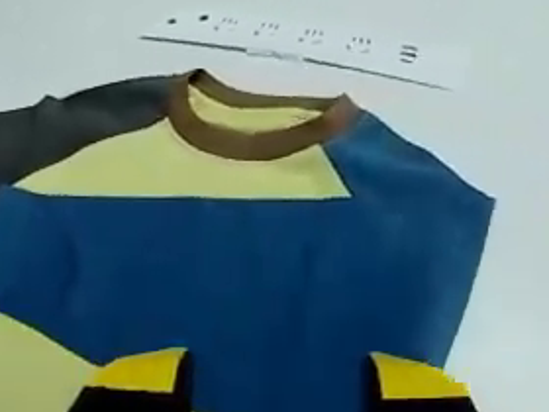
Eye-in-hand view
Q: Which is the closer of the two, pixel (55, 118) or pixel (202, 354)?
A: Pixel (202, 354).
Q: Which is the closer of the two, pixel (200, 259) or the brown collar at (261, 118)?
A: Pixel (200, 259).
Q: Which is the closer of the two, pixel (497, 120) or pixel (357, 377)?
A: Pixel (357, 377).
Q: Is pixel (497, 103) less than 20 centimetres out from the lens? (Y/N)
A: N.
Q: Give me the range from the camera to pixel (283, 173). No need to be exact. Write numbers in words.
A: Twenty-five centimetres.
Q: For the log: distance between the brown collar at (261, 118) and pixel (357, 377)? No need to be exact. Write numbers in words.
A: Eighteen centimetres.
